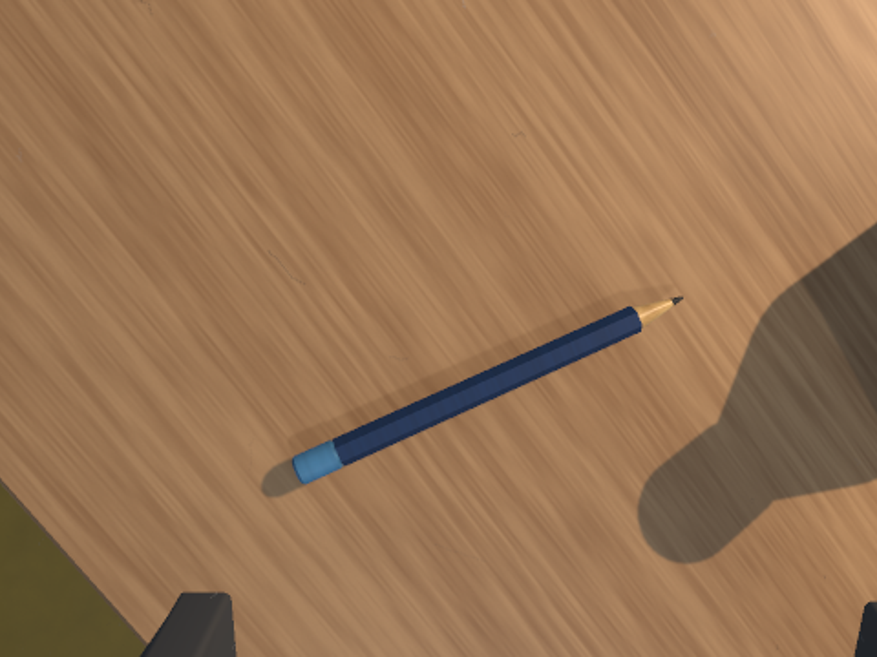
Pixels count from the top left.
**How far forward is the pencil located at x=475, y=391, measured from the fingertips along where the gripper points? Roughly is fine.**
About 0.15 meters.

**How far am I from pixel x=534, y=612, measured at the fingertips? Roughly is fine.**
About 0.18 meters.

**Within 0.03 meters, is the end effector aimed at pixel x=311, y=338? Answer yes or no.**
No.

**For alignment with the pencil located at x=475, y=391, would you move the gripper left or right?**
Left.

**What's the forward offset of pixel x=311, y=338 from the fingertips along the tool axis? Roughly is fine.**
About 0.16 meters.

